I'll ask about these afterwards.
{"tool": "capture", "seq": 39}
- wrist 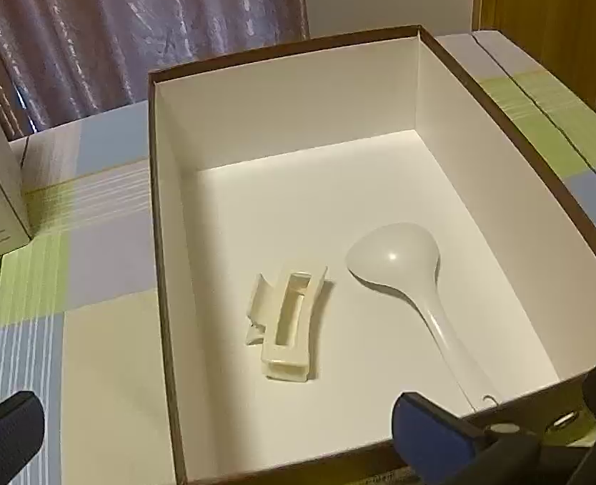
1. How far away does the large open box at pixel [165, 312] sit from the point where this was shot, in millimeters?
263mm
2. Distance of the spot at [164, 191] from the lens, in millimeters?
366mm
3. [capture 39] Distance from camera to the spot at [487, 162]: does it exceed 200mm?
Yep
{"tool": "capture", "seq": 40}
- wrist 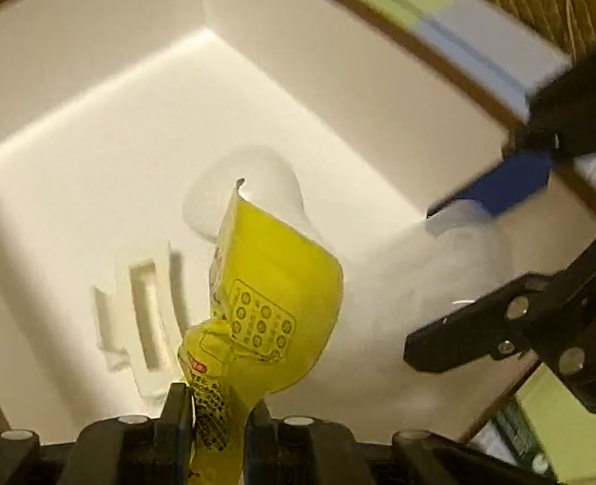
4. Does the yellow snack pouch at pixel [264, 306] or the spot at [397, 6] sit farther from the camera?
The spot at [397, 6]
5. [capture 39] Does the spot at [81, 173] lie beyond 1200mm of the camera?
Nope
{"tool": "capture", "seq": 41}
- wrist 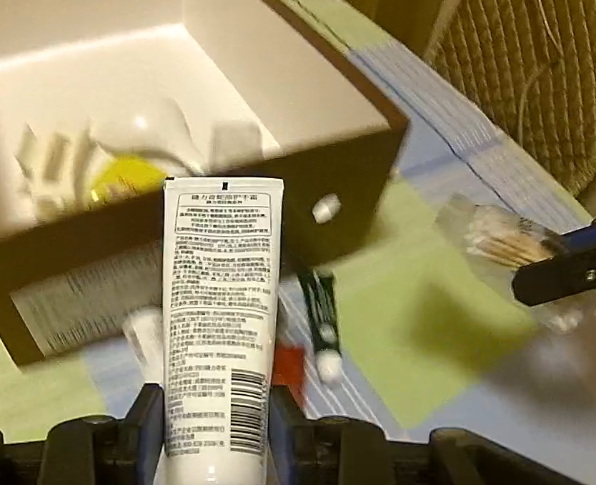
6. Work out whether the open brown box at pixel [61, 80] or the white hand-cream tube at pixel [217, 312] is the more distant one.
The open brown box
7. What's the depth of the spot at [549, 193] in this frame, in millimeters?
493mm
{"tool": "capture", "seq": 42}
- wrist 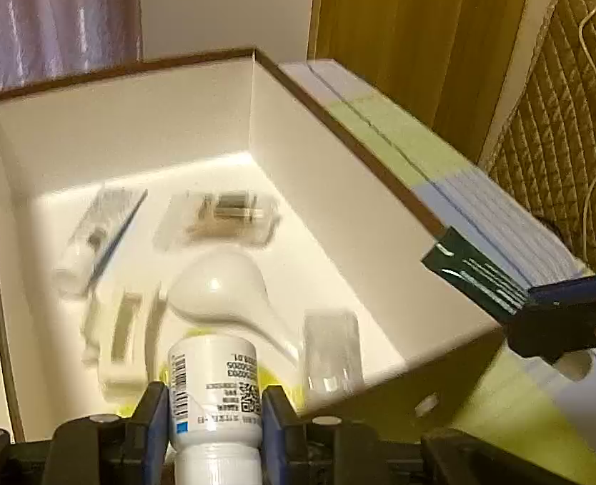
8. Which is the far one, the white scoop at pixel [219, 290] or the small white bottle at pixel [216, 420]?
The white scoop
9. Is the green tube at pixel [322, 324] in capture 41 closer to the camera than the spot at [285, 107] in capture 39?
Yep
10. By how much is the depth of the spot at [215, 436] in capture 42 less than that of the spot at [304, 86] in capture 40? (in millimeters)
242mm
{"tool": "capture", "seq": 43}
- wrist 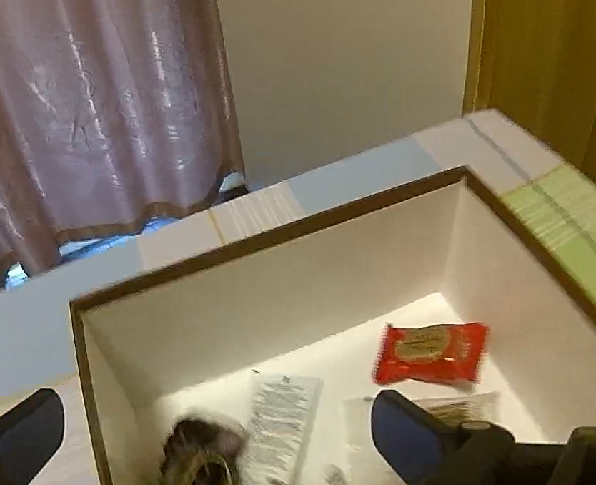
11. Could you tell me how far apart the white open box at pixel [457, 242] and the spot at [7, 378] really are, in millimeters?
349mm
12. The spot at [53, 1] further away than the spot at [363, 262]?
Yep
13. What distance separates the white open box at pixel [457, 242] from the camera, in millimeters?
358mm
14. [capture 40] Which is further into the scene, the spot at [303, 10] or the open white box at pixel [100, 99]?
The open white box at pixel [100, 99]
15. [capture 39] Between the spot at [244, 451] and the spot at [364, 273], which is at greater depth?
The spot at [364, 273]
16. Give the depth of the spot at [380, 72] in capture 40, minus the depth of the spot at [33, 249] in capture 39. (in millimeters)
-174mm
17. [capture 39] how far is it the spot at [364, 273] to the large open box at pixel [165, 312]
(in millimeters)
181mm
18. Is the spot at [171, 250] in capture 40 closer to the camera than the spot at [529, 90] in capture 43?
Yep
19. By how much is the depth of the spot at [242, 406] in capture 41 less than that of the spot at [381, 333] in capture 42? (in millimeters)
264mm
